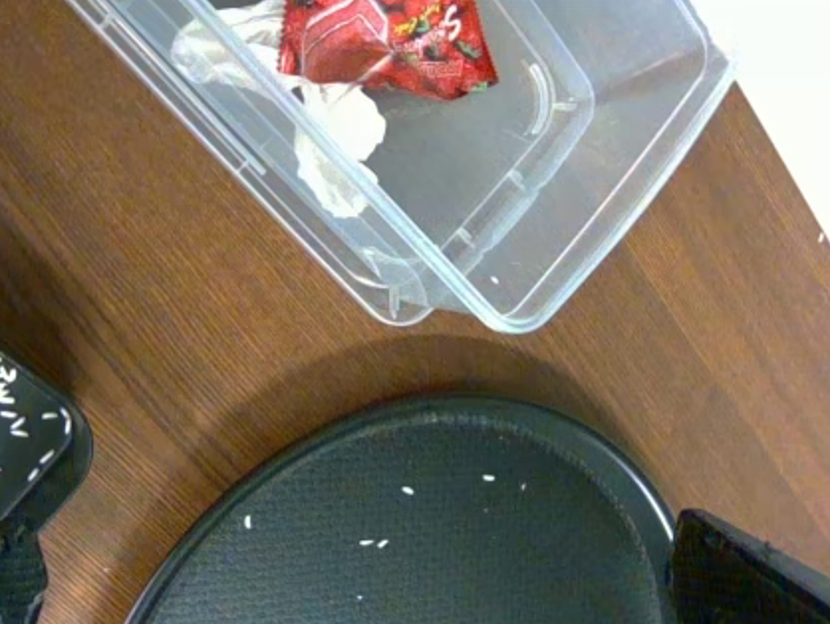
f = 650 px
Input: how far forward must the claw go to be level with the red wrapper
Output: 26.4 centimeters.
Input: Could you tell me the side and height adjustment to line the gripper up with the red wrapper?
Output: 1.2 centimeters right; 5.7 centimeters up.
